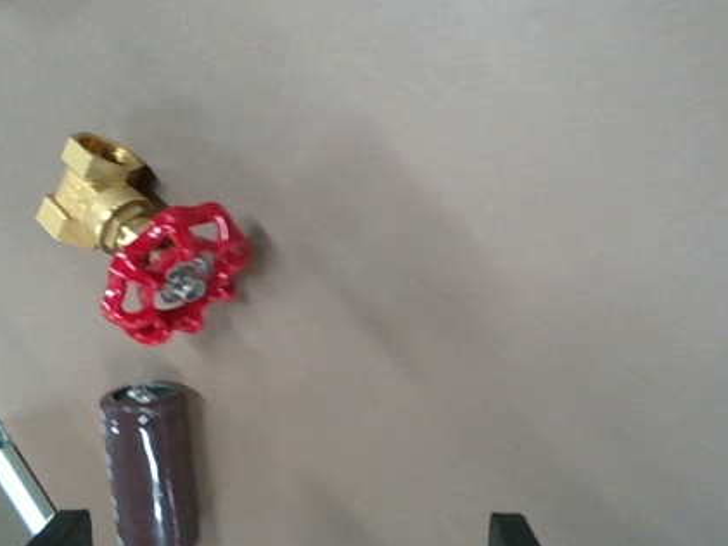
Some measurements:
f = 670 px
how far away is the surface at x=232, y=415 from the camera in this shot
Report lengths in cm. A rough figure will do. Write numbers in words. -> Twenty-five centimetres
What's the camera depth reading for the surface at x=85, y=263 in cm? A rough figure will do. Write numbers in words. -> Twenty-five centimetres
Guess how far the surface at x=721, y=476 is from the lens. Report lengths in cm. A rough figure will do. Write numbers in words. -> Twenty centimetres
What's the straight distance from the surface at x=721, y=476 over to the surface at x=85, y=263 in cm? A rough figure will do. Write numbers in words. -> Twenty-three centimetres
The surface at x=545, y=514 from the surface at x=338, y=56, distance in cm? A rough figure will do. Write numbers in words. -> Sixteen centimetres
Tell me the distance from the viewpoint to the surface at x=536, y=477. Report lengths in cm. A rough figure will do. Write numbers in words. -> Twenty-two centimetres
